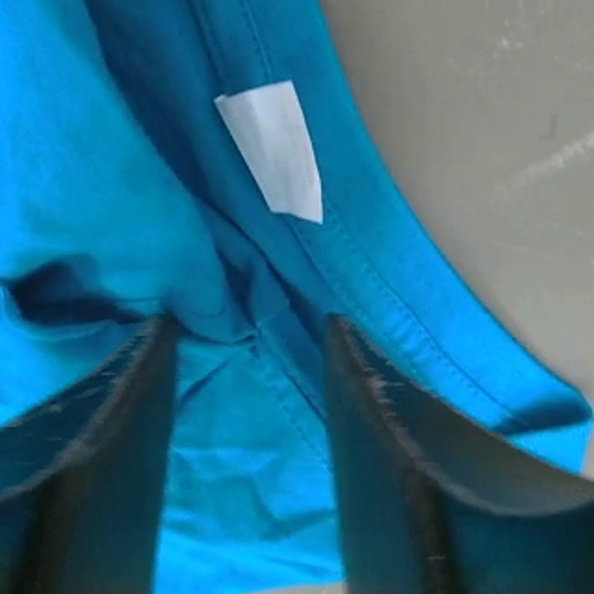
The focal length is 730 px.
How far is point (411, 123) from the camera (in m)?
0.14
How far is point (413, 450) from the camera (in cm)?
8.1
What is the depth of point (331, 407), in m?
0.14
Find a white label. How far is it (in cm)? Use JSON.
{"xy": [271, 151], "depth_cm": 14.0}
